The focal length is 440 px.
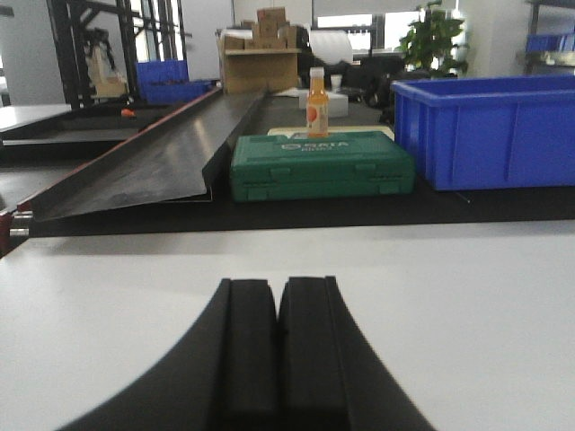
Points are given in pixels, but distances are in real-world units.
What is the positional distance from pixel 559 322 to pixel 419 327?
0.158 m

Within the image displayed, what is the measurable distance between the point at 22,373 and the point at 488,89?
107.9cm

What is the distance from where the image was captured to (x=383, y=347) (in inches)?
18.95

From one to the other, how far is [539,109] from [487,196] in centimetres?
17.1

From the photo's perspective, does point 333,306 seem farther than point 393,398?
Yes

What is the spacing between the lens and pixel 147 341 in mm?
507

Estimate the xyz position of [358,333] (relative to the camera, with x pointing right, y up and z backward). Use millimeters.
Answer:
(17, -29, -94)

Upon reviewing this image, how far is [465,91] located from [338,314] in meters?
1.098

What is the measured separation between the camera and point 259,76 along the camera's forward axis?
2732 mm

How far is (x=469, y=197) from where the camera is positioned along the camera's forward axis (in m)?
0.815

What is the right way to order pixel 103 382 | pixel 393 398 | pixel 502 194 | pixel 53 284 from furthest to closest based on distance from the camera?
pixel 502 194 → pixel 53 284 → pixel 103 382 → pixel 393 398

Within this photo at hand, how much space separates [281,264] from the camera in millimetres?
672

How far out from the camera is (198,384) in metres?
0.074

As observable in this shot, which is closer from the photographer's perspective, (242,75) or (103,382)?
(103,382)

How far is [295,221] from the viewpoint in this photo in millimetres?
807

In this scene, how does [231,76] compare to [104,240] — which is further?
[231,76]

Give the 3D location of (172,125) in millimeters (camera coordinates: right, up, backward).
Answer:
(-387, 251, -1599)

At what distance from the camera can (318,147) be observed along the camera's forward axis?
0.901m

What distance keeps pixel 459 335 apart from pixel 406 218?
32.7 cm

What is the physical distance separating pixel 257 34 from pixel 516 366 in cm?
263.6

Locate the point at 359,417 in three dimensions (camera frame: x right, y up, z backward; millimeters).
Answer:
(12, -34, -69)

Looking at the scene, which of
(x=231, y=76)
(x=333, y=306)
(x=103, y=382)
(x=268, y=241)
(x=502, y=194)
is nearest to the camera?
(x=333, y=306)

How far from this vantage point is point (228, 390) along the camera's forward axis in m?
0.078
